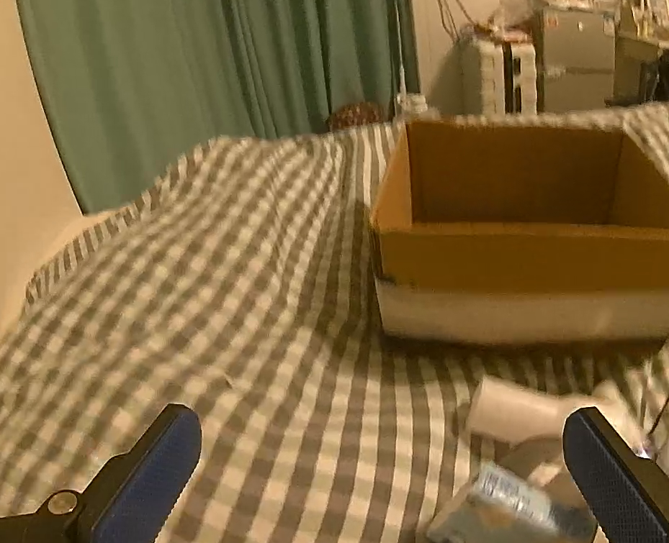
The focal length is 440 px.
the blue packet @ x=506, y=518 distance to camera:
16 cm.
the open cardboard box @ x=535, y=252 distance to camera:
24 cm.
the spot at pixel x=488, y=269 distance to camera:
25 cm.
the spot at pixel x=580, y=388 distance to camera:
25 cm.
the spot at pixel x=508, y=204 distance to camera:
39 cm.
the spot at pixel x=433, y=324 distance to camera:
29 cm.
